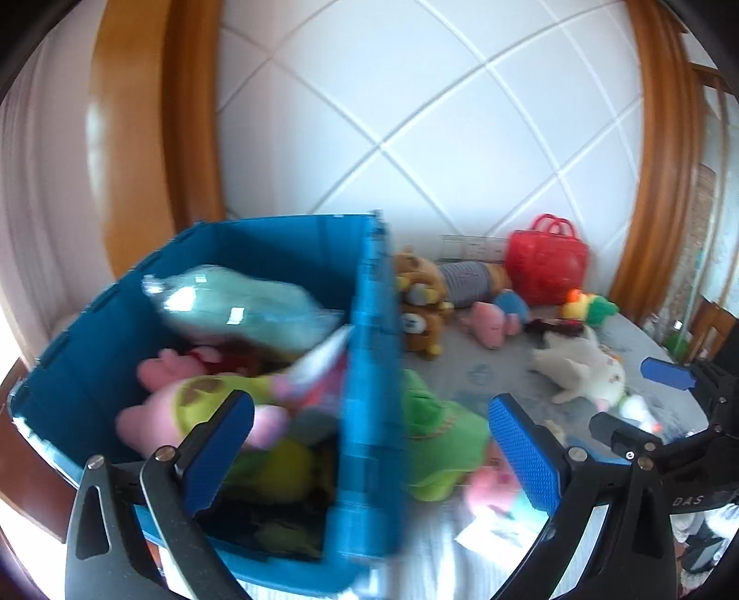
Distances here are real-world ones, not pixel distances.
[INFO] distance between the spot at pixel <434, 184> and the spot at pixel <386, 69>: 35.8 cm.
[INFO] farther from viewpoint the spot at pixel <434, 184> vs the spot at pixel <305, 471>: The spot at pixel <434, 184>.
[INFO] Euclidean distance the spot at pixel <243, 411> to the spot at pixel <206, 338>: 29.8 cm.
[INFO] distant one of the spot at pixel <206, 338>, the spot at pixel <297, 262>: The spot at pixel <297, 262>.
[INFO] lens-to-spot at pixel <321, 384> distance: 30.6 cm.
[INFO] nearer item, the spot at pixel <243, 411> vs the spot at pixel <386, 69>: The spot at pixel <243, 411>.
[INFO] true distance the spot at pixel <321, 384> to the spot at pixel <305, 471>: 12.1 cm.
